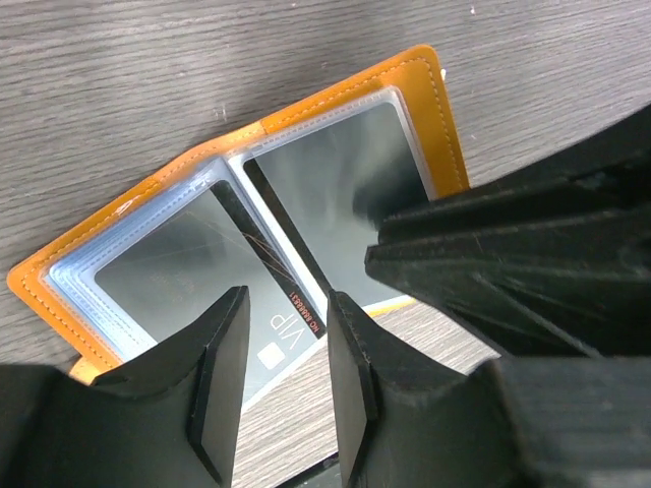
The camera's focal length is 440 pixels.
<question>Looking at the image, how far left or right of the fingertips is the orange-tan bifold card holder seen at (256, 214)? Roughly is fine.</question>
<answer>left by 1 centimetre</answer>
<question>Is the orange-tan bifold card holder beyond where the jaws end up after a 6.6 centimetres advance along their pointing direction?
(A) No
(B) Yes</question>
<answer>A</answer>
